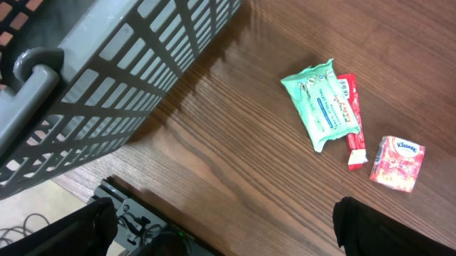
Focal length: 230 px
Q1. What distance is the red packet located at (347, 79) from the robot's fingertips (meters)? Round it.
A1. 0.35 m

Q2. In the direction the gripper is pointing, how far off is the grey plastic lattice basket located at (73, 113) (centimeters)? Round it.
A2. 8 cm

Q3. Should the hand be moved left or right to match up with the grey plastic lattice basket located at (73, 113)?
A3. left

